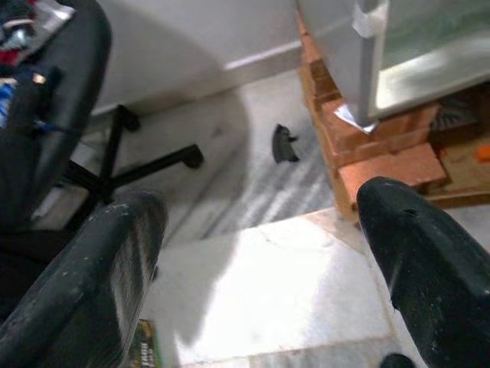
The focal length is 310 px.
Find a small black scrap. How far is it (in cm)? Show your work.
Position in the image: (285, 144)
Opposite edges: (272, 144), (292, 142)
Span in the image = √((292 − 272)² + (144 − 142)²) = 20 px
Real span ≈ 5.9 cm
Distance = focal length × real span ÷ span in the image = 310 × 5.9 ÷ 20 = 91.5 cm
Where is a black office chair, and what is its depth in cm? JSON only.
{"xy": [69, 122], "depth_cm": 46.9}
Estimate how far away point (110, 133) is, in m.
0.963
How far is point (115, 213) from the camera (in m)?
0.073
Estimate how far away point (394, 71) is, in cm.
58.7
